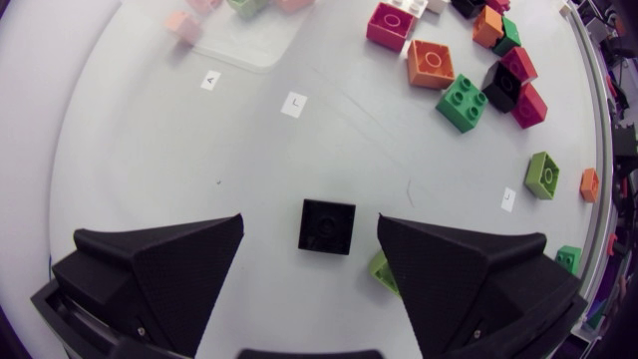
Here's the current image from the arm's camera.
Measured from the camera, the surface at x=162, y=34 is 0.203 m away.
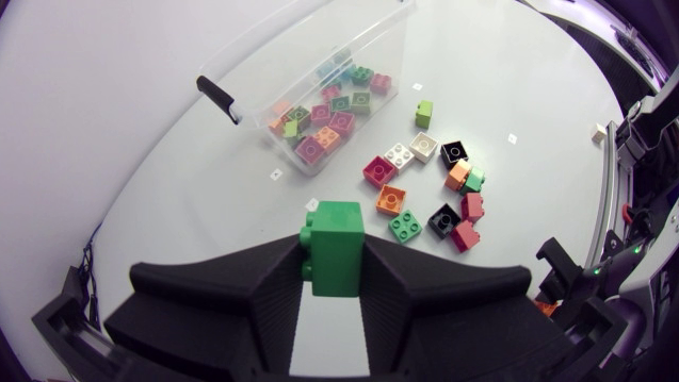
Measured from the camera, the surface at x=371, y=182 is 0.333 m away.
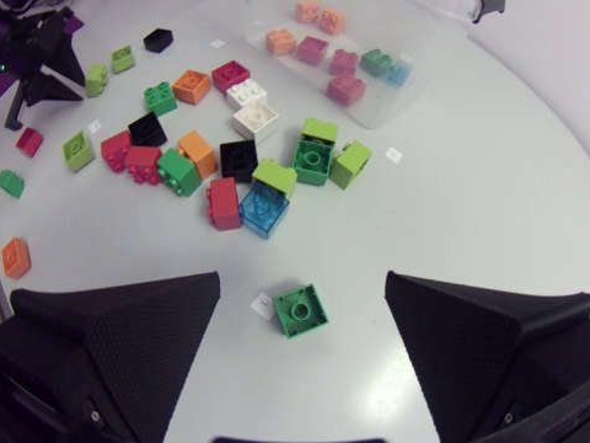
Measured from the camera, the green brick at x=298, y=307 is 0.202 m away.
